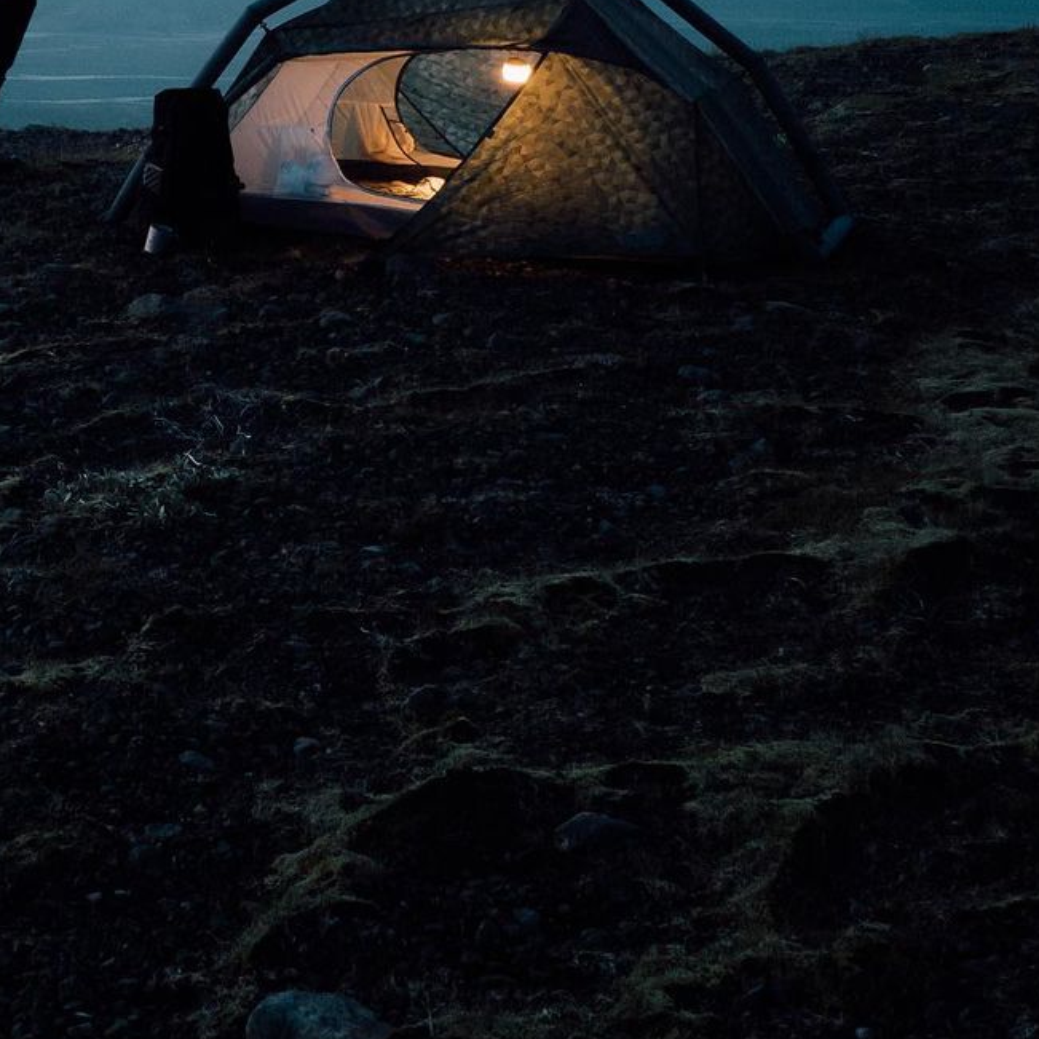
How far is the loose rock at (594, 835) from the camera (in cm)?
383.0
